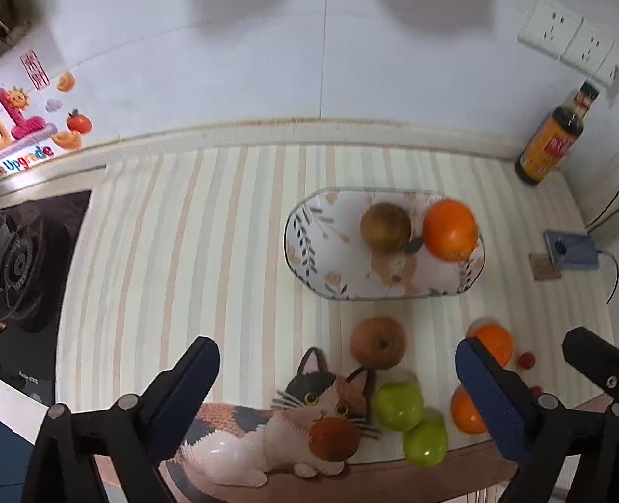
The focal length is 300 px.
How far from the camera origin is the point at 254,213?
0.426 meters

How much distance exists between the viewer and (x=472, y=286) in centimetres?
37.5

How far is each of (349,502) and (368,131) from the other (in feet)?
1.782

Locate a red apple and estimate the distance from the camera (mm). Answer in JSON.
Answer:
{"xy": [377, 341], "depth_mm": 292}

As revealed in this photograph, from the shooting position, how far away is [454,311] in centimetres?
36.1

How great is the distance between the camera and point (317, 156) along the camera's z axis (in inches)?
18.44

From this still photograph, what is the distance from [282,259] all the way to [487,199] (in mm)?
358

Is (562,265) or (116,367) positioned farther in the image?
(562,265)

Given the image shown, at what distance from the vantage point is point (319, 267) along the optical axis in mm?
381

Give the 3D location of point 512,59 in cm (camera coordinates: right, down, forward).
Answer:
(28.8, -28.4, 28.6)

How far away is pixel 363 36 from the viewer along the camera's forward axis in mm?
300

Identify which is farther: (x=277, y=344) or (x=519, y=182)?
(x=519, y=182)

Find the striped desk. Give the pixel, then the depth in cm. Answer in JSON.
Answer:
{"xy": [165, 263], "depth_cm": 39.4}

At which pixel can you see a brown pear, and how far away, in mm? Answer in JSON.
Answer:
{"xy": [385, 227], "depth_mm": 345}

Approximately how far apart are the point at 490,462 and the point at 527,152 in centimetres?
52.8

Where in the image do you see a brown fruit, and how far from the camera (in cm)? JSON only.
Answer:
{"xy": [332, 439], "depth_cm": 26.3}

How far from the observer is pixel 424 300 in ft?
1.210

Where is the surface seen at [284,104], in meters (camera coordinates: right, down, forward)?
(-0.042, -0.226, 0.417)

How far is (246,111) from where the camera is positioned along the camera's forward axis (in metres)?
0.425

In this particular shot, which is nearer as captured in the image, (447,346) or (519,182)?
(447,346)

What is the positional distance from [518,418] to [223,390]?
339 mm

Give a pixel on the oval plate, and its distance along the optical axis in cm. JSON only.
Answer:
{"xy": [302, 244], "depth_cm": 38.9}

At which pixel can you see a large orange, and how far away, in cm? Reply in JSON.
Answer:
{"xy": [450, 230], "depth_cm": 32.7}
